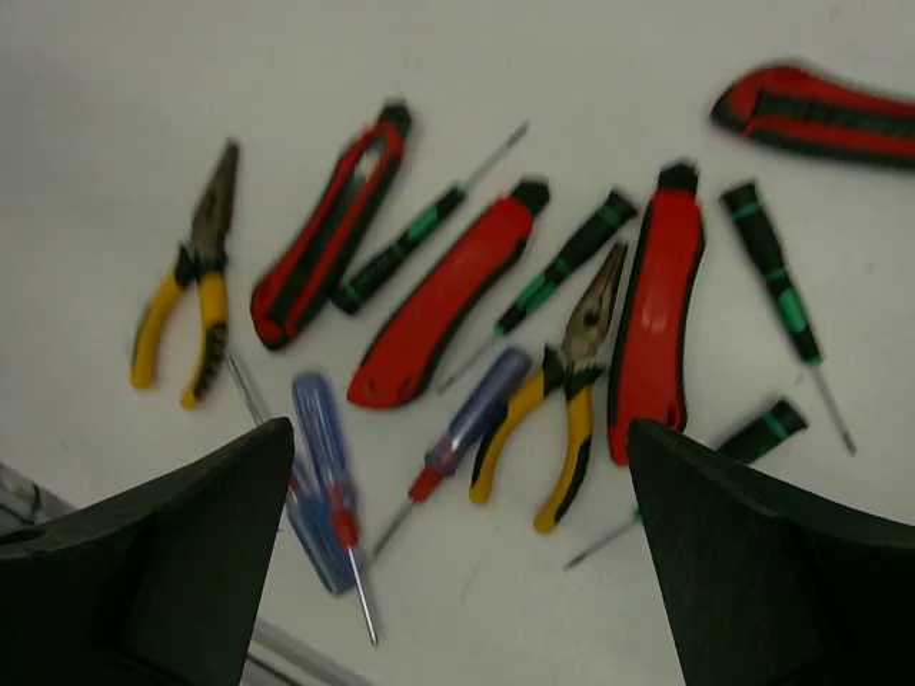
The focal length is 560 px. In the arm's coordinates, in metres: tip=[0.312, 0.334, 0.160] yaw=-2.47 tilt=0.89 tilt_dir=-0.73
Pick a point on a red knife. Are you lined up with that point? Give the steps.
Red knife: at (656, 322)
Going straight down, the gripper lands at: (521, 399)
Error right in the image ≈ 0.069 m
Error up in the image ≈ 0.038 m
Image right, in the arm's axes = (cos(yaw), sin(yaw)) = (cos(-2.47), sin(-2.47)) = (-0.783, -0.622)
Image up, in the arm's axes = (-sin(yaw), cos(yaw)) = (0.622, -0.783)
Move = error right × image right + error up × image up = 0.069 × (-0.783, -0.622) + 0.038 × (0.622, -0.783) = (-0.030, -0.073) m
Goal = tip + move = (0.312, 0.334) + (-0.030, -0.073) = (0.282, 0.261) m
Distance to move = √((-0.030)² + (-0.073)²) = 0.079 m
Lined up (within 0.02 m)? 0.079 ≥ 0.02, so no
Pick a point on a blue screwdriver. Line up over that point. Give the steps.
Blue screwdriver: at (472, 415)
Going straight down, the gripper lands at: (521, 399)
Error right in the image ≈ -0.027 m
Error up in the image ≈ -0.009 m
Image right, in the arm's axes = (cos(yaw), sin(yaw)) = (cos(-2.47), sin(-2.47)) = (-0.783, -0.622)
Image up, in the arm's axes = (-sin(yaw), cos(yaw)) = (0.622, -0.783)
Move = error right × image right + error up × image up = -0.027 × (-0.783, -0.622) + (-0.009) × (0.622, -0.783) = (0.016, 0.024) m
Goal = tip + move = (0.312, 0.334) + (0.016, 0.024) = (0.328, 0.358) m
Distance to move = √(0.016² + 0.024²) = 0.029 m
Lined up before the move (within 0.02 m)? 0.029 ≥ 0.02, so no
